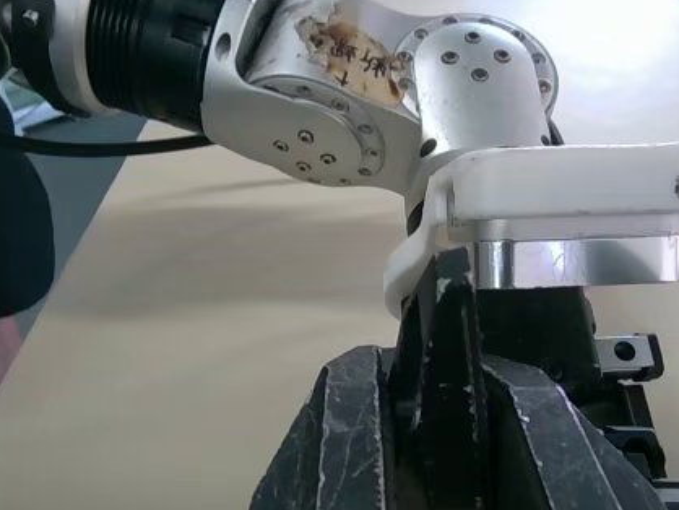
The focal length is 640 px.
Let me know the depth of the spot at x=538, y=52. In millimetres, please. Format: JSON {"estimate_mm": 209}
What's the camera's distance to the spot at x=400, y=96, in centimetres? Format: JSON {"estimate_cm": 20.7}
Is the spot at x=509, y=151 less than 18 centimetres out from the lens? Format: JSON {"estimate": true}
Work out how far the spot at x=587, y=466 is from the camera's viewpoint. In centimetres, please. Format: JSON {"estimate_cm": 6.3}
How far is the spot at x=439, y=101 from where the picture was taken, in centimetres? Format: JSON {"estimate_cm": 19.8}
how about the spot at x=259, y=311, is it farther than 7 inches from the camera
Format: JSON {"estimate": true}
